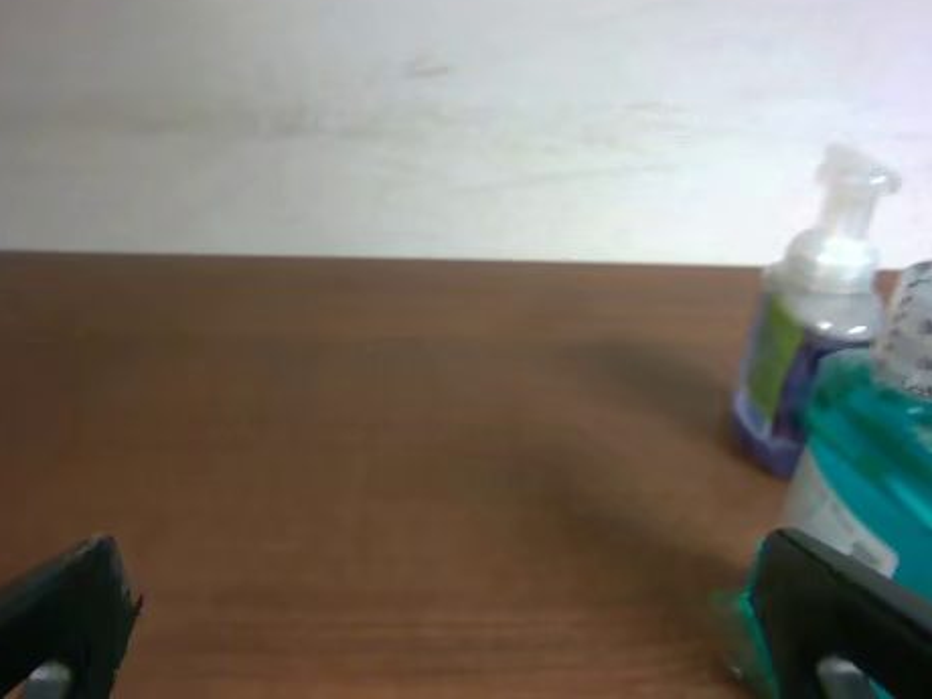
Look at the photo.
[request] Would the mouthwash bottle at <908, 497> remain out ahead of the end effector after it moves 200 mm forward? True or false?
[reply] False
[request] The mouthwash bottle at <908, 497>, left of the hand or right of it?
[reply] My answer: right.
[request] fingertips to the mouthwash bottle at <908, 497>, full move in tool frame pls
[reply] Move the gripper 144 mm right, 63 mm down and 91 mm forward.
